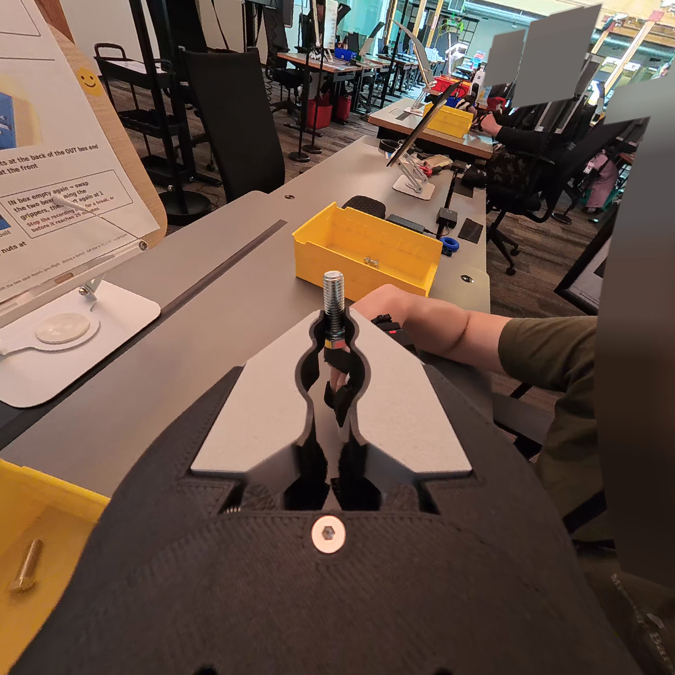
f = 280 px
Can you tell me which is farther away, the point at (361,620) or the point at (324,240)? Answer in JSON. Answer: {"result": "point at (324,240)"}
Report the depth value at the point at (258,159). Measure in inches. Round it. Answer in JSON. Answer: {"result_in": 43}
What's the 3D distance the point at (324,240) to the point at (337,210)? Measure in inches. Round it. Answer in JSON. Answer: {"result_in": 3}
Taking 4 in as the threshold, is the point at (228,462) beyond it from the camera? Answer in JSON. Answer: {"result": false}
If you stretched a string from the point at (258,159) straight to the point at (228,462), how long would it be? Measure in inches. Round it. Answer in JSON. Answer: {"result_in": 50}
